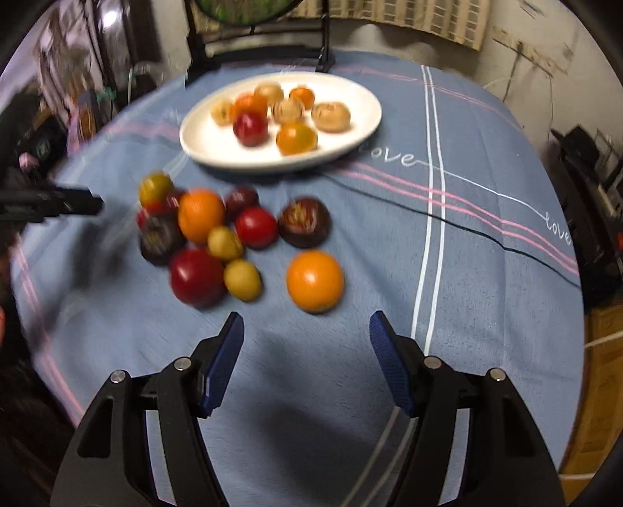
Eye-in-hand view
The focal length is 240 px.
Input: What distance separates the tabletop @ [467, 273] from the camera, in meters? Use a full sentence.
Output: From where the picture was taken, the tabletop @ [467, 273] is about 0.16 m away.
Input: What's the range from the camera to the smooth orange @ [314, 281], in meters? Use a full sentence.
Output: The range from the camera to the smooth orange @ [314, 281] is 0.14 m.
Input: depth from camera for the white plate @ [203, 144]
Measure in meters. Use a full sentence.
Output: The camera sees the white plate @ [203, 144] at a depth of 0.25 m.
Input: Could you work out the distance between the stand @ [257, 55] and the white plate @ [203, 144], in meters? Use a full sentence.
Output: Going straight from the stand @ [257, 55] to the white plate @ [203, 144] covers 0.37 m.
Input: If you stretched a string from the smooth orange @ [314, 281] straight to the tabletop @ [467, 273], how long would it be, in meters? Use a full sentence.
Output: As the crow flies, the smooth orange @ [314, 281] to the tabletop @ [467, 273] is 0.13 m.
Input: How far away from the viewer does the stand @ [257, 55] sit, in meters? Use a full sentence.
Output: The stand @ [257, 55] sits 0.41 m from the camera.
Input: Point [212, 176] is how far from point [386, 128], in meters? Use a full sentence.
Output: From point [386, 128] to point [212, 176] it is 0.22 m.
